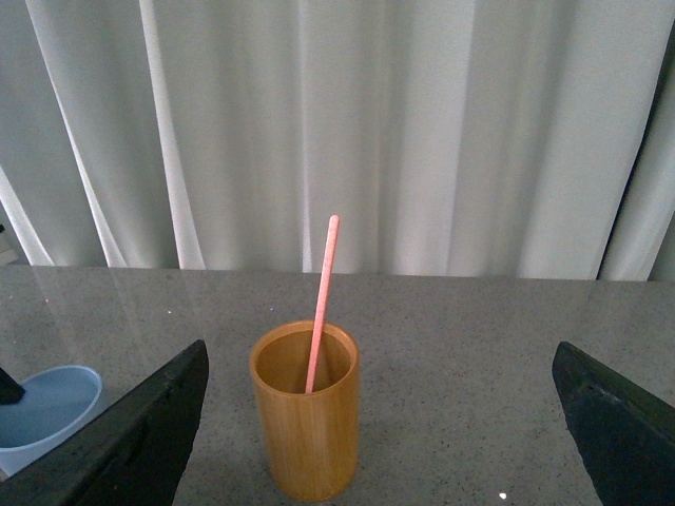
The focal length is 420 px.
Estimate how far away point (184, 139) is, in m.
0.554
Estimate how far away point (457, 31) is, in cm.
47.3
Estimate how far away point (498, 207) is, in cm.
60.1
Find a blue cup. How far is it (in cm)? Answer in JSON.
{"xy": [64, 397], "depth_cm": 34.5}
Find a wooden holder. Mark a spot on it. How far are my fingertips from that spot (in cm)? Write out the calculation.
Where the fingertips would meet: pixel (370, 352), depth: about 10.0 cm
Wooden holder: pixel (310, 429), depth: about 29.8 cm
Ahead = object depth - fingertip depth = 29.8 - 10.0 = 19.8 cm
Right of the fingertips: about -2.7 cm
Down from the fingertips: about 10.0 cm
Distance = sqrt(ahead^2 + right^2 + down^2) = sqrt(19.8^2 + (-2.7)^2 + 10.0^2) = 22.3 cm
